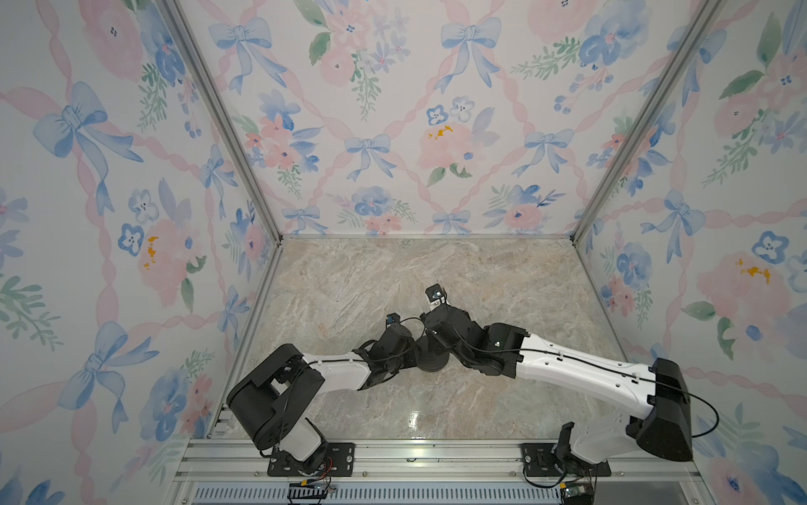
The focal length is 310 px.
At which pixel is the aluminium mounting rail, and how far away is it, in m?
(464, 473), 0.750 m
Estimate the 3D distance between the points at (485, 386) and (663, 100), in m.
0.903
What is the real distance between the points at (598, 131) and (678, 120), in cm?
18.6
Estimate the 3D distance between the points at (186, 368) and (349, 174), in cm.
72.2
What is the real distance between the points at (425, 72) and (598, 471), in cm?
107.6
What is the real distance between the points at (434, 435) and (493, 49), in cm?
98.2
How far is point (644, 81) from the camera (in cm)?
83.5
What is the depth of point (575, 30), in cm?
75.2
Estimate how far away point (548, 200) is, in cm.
114.3
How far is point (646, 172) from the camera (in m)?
0.905
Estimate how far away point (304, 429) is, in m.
0.567
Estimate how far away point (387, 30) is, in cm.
76.0
